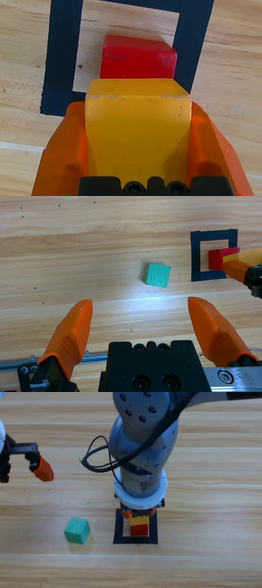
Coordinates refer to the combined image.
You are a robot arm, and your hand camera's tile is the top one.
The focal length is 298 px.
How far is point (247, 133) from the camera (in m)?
0.221
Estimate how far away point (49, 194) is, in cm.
9.1
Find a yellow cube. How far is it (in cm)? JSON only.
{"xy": [139, 120], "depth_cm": 12.0}
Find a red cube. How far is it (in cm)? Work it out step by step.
Location: (139, 56)
Edges: (102, 56), (176, 57)
Apparent size = √((176 - 102)² + (57 - 56)²) = 74 px
Physical size ≈ 4.0 cm
Depth = focal length × physical size / apparent size = 298 × 4.0 / 74 = 16.1 cm
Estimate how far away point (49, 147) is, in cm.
11.3
